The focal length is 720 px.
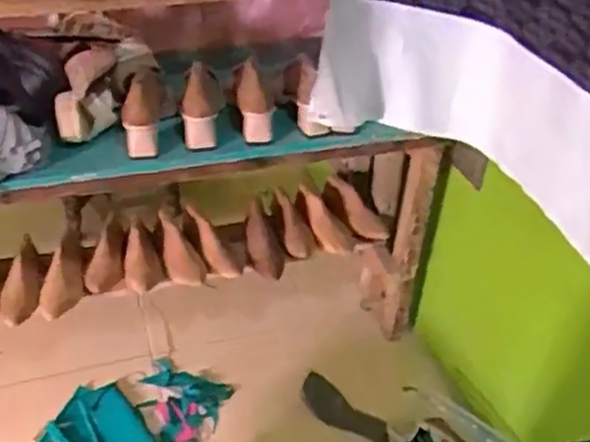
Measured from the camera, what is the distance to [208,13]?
5.251 ft

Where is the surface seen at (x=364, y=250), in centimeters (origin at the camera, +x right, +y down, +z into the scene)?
(16.6, 7.0, 171.3)

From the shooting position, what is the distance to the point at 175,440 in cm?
154.3

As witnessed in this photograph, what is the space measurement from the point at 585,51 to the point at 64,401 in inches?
48.59

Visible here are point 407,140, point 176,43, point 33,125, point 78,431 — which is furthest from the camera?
point 176,43

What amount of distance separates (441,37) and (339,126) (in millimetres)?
260

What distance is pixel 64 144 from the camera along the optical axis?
4.086 ft

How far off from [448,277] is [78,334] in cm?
92.6

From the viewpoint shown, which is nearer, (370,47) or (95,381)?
(370,47)

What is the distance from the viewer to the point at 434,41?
53.22 inches

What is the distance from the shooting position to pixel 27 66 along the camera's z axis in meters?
1.211

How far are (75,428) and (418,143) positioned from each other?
0.930m

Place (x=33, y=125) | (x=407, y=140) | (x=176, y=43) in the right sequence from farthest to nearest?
1. (x=176, y=43)
2. (x=407, y=140)
3. (x=33, y=125)

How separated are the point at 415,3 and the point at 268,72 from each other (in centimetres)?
34.5

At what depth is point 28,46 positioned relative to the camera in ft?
4.045

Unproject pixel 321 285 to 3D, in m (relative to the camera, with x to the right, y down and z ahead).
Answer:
(0.067, 0.160, 1.786)

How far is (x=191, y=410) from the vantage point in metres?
1.583

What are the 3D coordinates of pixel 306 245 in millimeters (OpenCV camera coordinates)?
(28, 57, 1716)

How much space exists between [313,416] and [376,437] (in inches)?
5.56

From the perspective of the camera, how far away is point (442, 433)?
1.520 metres

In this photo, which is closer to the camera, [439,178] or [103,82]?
[103,82]

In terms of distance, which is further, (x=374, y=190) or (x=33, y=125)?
(x=374, y=190)

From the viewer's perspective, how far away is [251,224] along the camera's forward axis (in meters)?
1.780
